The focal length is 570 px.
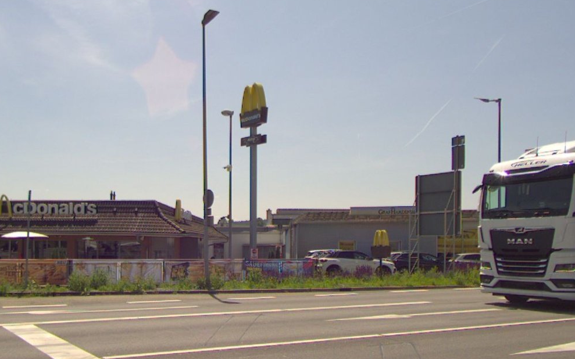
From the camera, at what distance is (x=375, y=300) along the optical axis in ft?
52.4

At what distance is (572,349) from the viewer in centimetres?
865

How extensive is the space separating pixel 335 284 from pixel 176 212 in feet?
51.7

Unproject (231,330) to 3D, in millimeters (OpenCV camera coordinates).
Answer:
(-930, 2411, 9356)

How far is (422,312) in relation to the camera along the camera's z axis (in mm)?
12944

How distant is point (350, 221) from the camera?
41.4 meters

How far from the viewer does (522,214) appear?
1469 cm

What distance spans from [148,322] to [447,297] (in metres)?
9.76

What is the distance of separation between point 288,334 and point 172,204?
24.5m

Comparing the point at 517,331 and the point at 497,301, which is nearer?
the point at 517,331

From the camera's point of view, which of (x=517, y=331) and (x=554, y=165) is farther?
(x=554, y=165)

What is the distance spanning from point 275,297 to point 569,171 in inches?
317

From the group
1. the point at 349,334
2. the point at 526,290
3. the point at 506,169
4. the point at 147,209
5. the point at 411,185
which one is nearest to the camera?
the point at 349,334

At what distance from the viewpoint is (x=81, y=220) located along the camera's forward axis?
29.6 m

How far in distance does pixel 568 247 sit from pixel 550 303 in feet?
6.91

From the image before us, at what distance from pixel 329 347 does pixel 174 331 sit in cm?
270

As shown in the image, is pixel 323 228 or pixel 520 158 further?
pixel 323 228

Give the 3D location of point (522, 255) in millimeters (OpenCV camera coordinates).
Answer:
(5539, 1795, 14662)

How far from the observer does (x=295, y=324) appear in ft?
34.1

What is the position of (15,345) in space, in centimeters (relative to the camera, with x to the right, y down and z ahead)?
(-384, 225, 750)

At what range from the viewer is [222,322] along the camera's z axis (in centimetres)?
1022

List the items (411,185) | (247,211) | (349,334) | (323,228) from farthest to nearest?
1. (247,211)
2. (323,228)
3. (411,185)
4. (349,334)

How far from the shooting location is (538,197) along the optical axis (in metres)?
16.4
